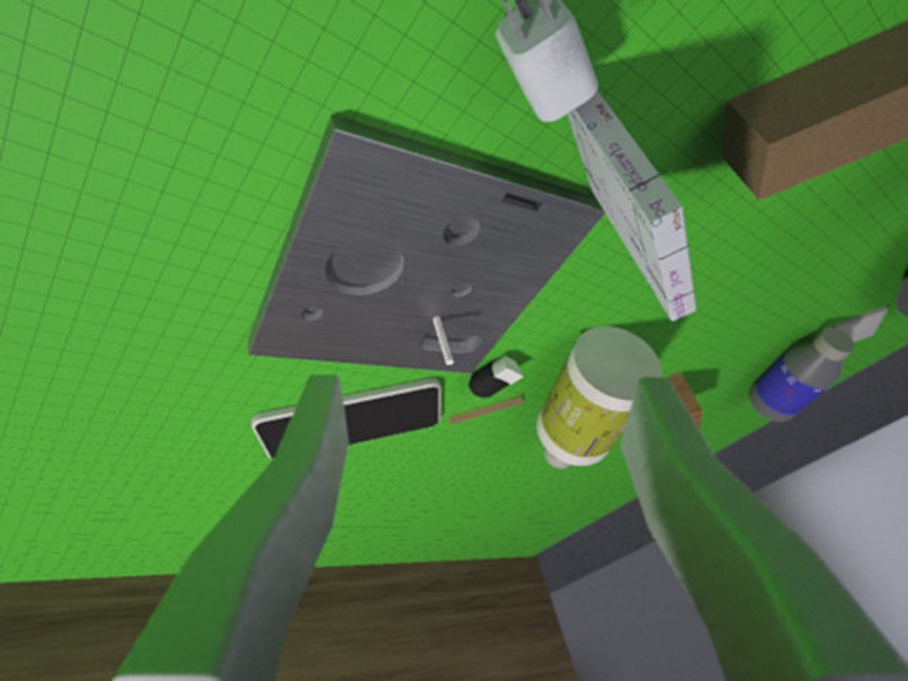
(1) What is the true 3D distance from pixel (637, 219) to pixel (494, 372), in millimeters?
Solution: 225 millimetres
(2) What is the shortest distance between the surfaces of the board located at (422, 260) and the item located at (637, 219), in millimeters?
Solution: 4 millimetres
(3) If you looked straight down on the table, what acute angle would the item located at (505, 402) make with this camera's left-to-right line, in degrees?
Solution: 7°
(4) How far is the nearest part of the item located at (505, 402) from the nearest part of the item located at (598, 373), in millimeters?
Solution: 17 millimetres
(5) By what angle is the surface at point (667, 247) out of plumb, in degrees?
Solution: 90°
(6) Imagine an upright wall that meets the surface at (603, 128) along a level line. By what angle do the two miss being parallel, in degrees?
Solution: 0°
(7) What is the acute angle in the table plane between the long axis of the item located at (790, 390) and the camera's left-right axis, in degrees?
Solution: 82°
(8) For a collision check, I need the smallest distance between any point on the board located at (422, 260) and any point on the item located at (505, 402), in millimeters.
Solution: 79 millimetres
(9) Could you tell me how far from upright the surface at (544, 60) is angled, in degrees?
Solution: 89°
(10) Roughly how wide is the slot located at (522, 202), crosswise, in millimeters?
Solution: 7 millimetres
